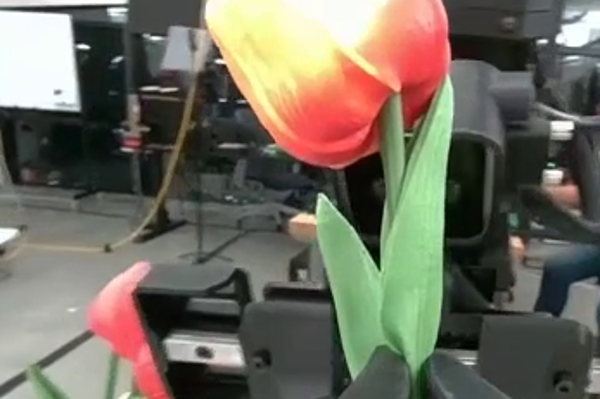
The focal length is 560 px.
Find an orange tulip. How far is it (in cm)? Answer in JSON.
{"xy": [329, 30], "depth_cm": 8.7}
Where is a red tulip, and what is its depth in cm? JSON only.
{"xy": [113, 311], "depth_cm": 26.2}
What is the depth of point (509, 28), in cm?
18.8
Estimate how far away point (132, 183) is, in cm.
505.2
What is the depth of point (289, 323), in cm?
16.6
